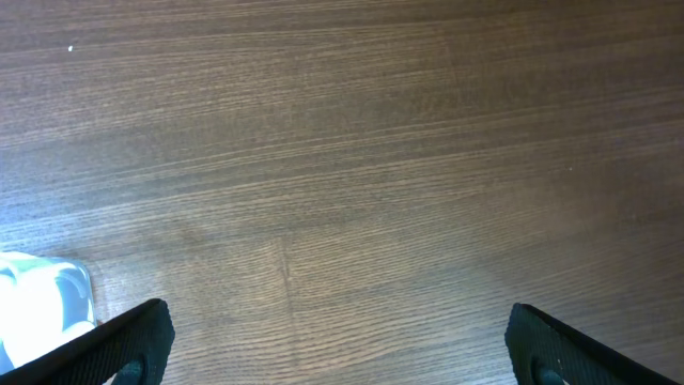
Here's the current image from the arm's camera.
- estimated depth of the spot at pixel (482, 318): 0.264 metres
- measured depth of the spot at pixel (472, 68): 0.298 metres
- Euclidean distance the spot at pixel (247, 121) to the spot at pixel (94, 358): 0.225 metres
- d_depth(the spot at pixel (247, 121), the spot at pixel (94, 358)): 0.206 metres
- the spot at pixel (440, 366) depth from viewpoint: 0.255 metres
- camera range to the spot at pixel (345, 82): 0.285 metres
